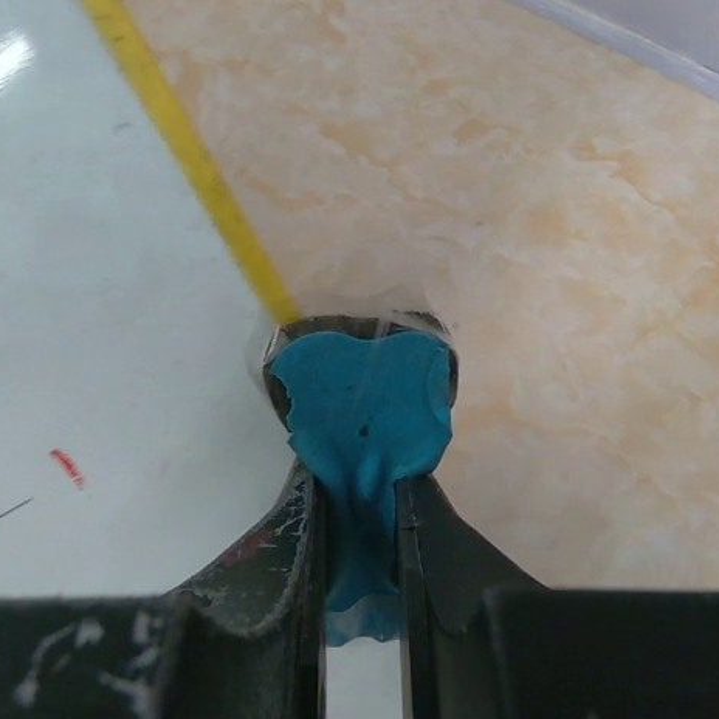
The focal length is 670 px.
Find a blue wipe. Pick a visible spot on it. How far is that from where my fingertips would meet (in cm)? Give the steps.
Where the fingertips would meet: at (376, 469), depth: about 14.9 cm
Blue wipe: at (368, 386), depth: about 11.8 cm
Ahead = object depth - fingertip depth = 11.8 - 14.9 = -3.1 cm
Right of the fingertips: about -0.1 cm
Down from the fingertips: about -1.9 cm
Straight-line distance = sqrt(ahead^2 + right^2 + down^2) = sqrt((-3.1)^2 + (-0.1)^2 + (-1.9)^2) = 3.6 cm
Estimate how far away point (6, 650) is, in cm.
3.3
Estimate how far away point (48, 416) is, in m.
0.322
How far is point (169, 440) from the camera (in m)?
0.310
